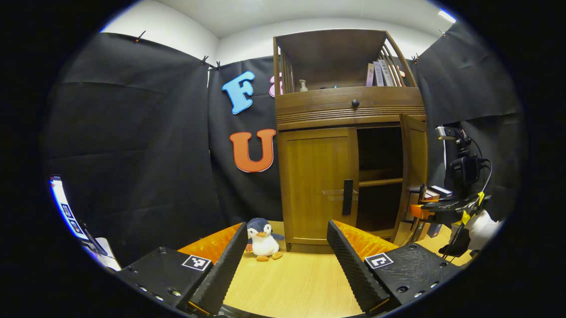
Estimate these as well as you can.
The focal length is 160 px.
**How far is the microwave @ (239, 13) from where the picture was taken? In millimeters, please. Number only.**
not in frame

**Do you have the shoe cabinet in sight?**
yes

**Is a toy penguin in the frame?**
yes

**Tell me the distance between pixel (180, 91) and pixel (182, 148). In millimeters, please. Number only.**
401

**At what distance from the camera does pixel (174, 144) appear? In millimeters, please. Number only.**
739

